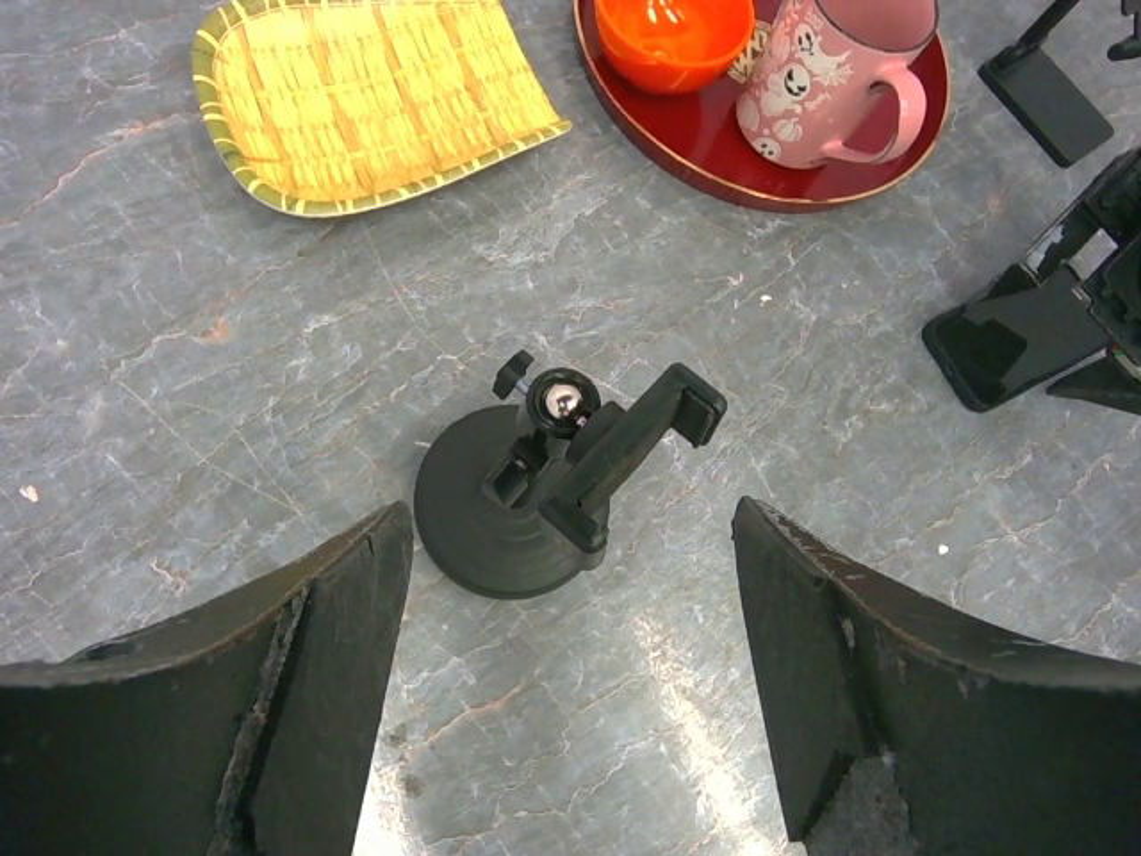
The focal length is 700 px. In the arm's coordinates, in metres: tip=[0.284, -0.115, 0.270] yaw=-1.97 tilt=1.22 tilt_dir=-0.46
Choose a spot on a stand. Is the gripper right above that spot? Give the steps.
Stand: at (517, 482)
Spot straight below the gripper: (502, 616)
Error right in the image ≈ -0.004 m
Error up in the image ≈ 0.037 m
Image right, in the arm's axes = (cos(yaw), sin(yaw)) = (cos(-1.97), sin(-1.97)) = (-0.389, -0.921)
Image up, in the arm's axes = (-sin(yaw), cos(yaw)) = (0.921, -0.389)
Move = error right · image right + error up · image up = -0.004 · (-0.389, -0.921) + 0.037 · (0.921, -0.389) = (0.036, -0.011) m
Goal = tip + move = (0.284, -0.115) + (0.036, -0.011) = (0.320, -0.126) m
Length of the move = √(0.036² + (-0.011)²) = 0.038 m
Lined up (within 0.02 m)? 0.038 ≥ 0.02, so no
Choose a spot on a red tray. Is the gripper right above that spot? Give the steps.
Red tray: at (690, 134)
Spot straight below the gripper: (502, 616)
Error right in the image ≈ 0.125 m
Error up in the image ≈ 0.337 m
Image right, in the arm's axes = (cos(yaw), sin(yaw)) = (cos(-1.97), sin(-1.97)) = (-0.389, -0.921)
Image up, in the arm's axes = (-sin(yaw), cos(yaw)) = (0.921, -0.389)
Move = error right · image right + error up · image up = 0.125 · (-0.389, -0.921) + 0.337 · (0.921, -0.389) = (0.262, -0.246) m
Goal = tip + move = (0.284, -0.115) + (0.262, -0.246) = (0.546, -0.361) m
Length of the move = √(0.262² + (-0.246)²) = 0.359 m
Lined up (within 0.02 m)? 0.359 ≥ 0.02, so no
